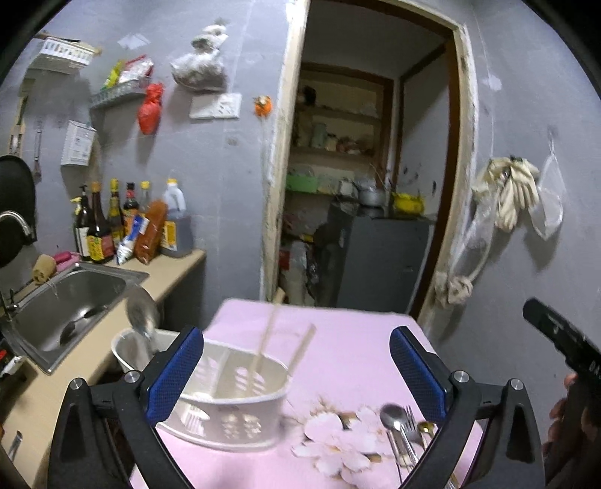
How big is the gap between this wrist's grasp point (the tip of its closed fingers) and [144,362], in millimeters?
213

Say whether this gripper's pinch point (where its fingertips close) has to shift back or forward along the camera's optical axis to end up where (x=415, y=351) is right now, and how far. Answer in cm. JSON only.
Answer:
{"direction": "back", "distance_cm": 4.8}

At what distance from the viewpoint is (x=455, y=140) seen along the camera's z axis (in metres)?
0.690

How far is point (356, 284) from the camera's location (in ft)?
4.032

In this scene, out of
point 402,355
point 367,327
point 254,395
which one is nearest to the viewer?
point 402,355

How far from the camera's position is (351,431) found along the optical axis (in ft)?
0.800

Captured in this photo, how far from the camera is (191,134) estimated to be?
62.7 cm

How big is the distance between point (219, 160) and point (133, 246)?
0.396m

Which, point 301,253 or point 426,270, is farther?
point 301,253

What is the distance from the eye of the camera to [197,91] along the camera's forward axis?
1.841 ft

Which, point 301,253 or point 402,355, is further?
point 301,253

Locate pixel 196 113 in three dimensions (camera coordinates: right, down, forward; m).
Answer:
(-0.331, -0.491, 0.594)

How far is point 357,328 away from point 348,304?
2.738ft

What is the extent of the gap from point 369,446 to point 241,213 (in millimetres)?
708

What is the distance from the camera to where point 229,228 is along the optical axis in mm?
752

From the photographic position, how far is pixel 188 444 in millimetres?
195

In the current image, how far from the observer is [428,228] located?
3.788ft

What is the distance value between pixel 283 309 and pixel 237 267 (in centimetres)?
36.0

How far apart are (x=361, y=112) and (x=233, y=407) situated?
7.072 feet

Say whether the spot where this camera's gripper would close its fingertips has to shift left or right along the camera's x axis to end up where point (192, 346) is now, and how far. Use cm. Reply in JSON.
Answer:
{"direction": "left", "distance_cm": 4.7}

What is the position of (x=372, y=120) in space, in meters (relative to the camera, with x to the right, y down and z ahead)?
(0.665, -1.256, 1.695)

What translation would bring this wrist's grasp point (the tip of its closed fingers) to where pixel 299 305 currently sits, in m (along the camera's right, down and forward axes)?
(0.022, 0.316, 1.741)

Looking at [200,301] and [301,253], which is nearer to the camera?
[200,301]

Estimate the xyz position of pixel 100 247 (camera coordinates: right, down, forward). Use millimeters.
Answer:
(-621, -46, 534)

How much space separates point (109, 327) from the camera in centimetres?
33.6

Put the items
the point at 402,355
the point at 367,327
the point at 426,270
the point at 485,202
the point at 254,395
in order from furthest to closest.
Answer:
the point at 426,270 → the point at 485,202 → the point at 367,327 → the point at 254,395 → the point at 402,355

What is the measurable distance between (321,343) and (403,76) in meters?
2.122
